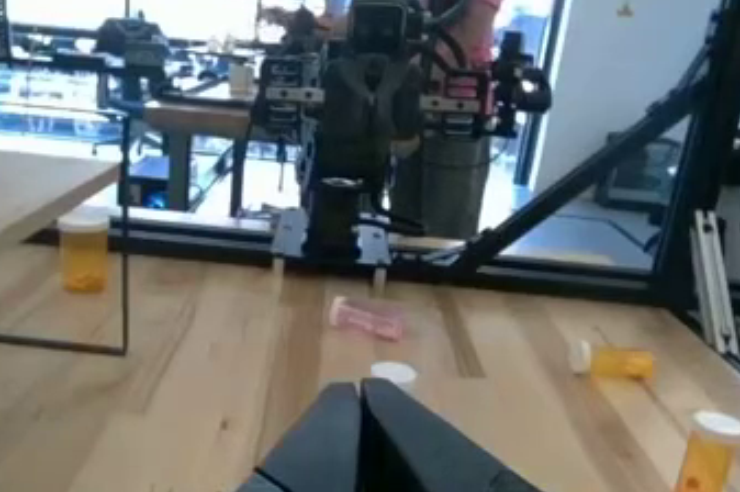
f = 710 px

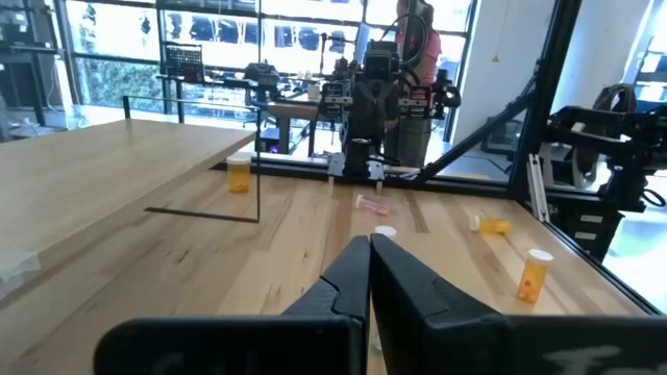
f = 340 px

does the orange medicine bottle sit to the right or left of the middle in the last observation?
Right.

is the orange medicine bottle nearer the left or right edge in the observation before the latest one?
Right.

